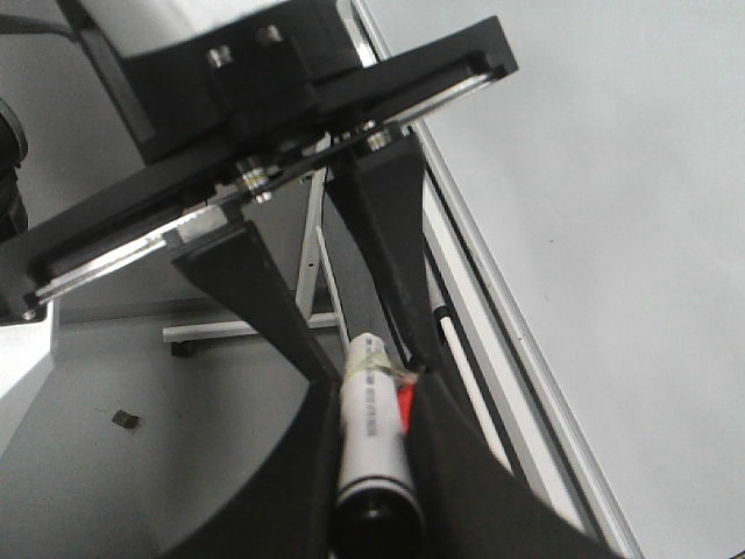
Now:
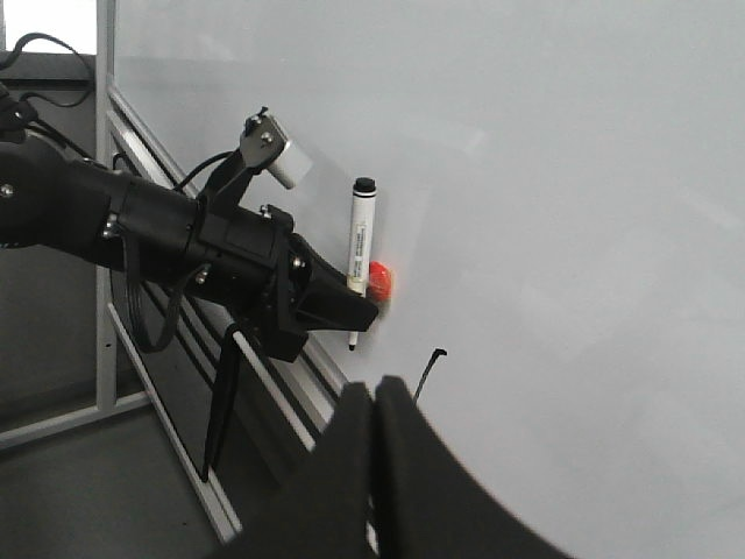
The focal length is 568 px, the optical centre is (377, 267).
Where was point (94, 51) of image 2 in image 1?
out of view
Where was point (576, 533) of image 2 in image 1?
out of view
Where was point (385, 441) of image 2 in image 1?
on the gripper
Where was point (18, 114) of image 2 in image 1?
moved
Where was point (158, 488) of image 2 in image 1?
hidden
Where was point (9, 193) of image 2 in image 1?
moved
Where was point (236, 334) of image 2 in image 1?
[447, 318]
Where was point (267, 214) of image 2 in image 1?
moved
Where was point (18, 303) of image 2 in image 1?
hidden
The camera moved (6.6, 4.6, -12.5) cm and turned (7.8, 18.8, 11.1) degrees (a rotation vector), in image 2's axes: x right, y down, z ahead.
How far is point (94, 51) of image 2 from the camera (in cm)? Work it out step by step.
Same point in image 1: out of view, so can't triangulate
Depth by eye ≈ 81.5 cm
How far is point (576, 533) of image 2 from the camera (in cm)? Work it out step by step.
Same point in image 1: out of view, so can't triangulate
Depth by eye ≈ 32.5 cm
